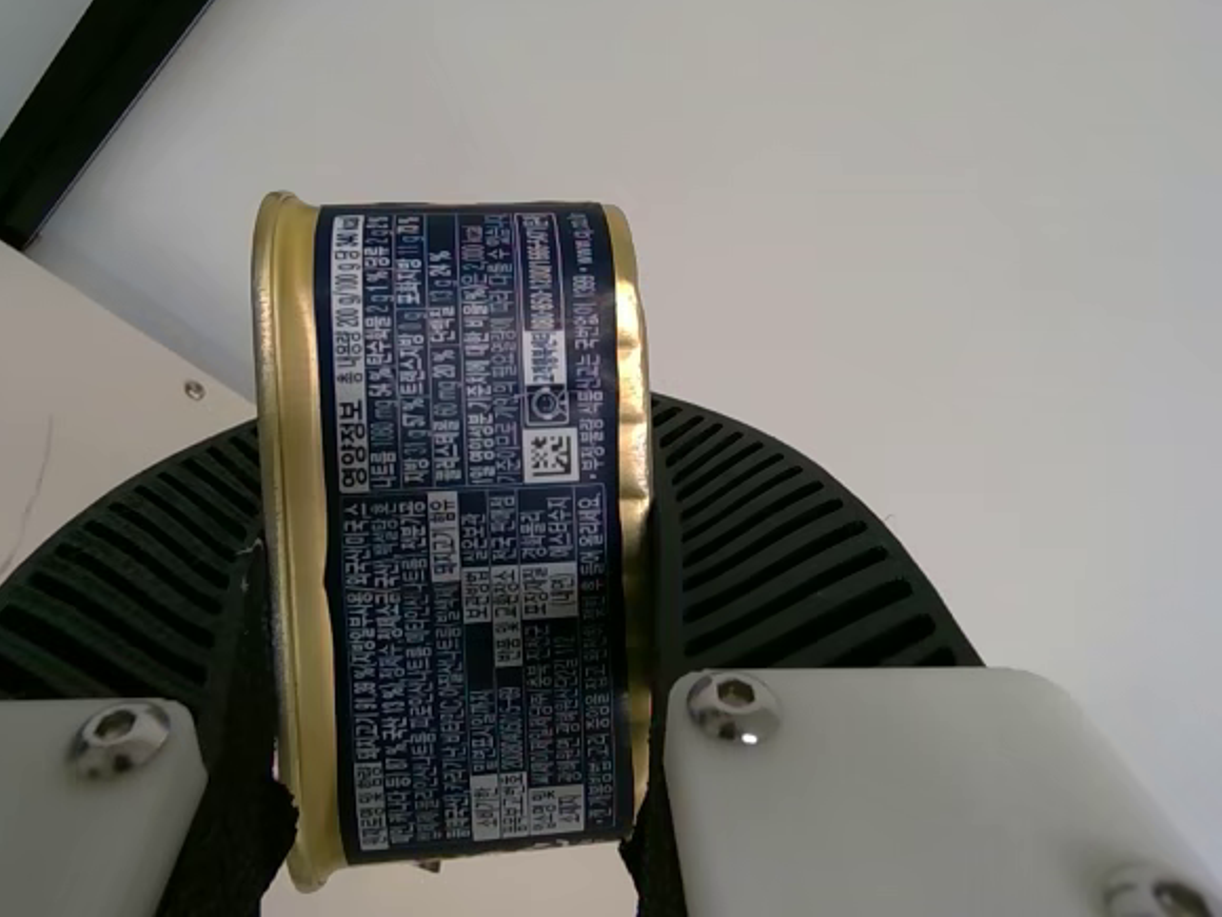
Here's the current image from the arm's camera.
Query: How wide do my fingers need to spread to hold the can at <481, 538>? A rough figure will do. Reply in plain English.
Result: The span of the can at <481, 538> from edge to edge is 2 inches.
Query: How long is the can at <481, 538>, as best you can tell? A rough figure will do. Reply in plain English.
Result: Measured end to end, the can at <481, 538> is approximately 3 inches.
